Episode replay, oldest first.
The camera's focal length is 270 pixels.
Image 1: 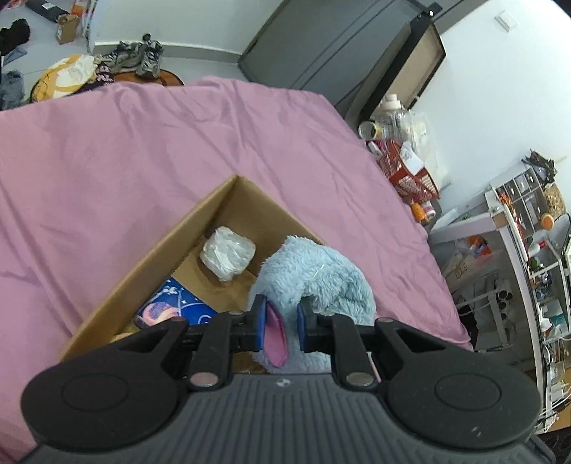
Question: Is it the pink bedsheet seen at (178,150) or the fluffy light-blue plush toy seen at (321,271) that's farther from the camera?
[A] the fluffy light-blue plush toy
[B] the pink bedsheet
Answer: B

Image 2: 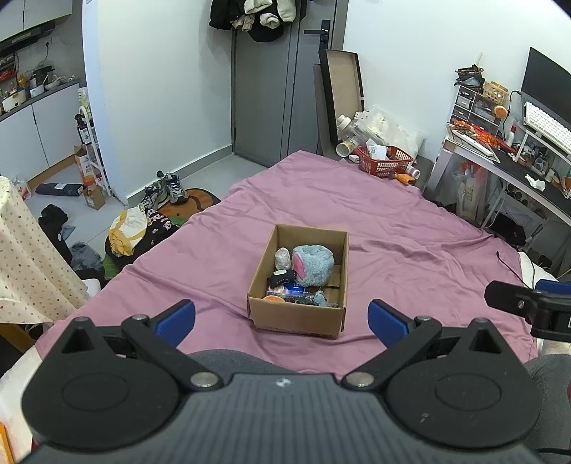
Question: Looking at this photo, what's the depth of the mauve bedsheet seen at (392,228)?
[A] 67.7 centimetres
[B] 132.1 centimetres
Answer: A

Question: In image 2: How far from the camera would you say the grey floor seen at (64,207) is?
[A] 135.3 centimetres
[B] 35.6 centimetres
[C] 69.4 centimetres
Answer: A

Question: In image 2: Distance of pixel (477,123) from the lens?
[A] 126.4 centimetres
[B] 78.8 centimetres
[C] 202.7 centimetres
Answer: B

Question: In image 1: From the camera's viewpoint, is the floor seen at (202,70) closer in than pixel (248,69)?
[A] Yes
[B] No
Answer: A

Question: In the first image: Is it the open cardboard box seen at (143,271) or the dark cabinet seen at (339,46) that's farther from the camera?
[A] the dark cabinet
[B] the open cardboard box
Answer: A

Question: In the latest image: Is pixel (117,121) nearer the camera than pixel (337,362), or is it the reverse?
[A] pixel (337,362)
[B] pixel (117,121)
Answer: A

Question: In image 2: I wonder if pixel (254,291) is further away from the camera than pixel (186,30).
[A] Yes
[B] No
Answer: B

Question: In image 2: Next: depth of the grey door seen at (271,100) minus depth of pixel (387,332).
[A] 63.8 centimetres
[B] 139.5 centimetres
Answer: B

